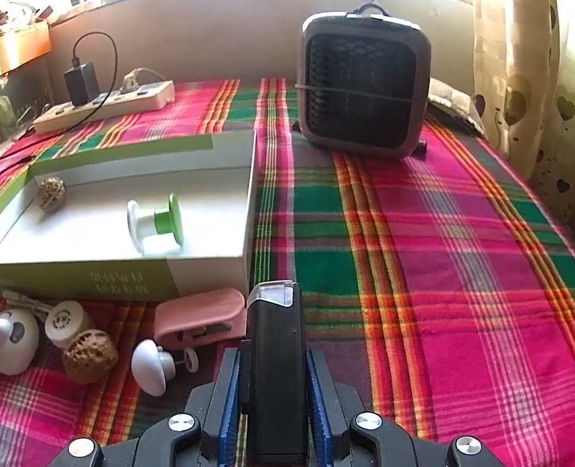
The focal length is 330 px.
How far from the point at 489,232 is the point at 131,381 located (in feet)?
0.868

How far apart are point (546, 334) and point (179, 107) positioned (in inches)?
19.29

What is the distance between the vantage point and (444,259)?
0.204 meters

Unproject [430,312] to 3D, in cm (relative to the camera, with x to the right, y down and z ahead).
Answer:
(8.2, 4.3, 17.3)

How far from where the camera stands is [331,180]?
272 millimetres

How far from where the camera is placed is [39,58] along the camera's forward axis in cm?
48.8

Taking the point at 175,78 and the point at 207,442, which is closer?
the point at 207,442

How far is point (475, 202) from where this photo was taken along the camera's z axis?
0.259 meters

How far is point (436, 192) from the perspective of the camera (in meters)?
0.267

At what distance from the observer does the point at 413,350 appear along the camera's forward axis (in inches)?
6.10

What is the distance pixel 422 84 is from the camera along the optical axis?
0.797 feet

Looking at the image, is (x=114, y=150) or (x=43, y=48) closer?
(x=114, y=150)

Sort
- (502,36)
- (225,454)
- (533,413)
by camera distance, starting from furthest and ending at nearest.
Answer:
(502,36), (533,413), (225,454)

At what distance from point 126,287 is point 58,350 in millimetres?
59

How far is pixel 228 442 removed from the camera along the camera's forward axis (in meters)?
0.071

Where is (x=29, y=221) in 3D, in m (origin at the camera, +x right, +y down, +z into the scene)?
(-0.239, -0.020, 0.241)

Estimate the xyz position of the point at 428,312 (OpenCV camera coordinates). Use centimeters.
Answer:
(8.1, 4.3, 17.3)

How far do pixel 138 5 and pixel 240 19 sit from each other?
0.212 m

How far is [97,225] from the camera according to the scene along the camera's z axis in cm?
23.1

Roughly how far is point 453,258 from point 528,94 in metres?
0.313

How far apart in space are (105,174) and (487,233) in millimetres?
336

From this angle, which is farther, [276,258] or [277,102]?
[277,102]

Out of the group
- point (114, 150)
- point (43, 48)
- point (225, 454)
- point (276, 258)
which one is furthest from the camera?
point (43, 48)
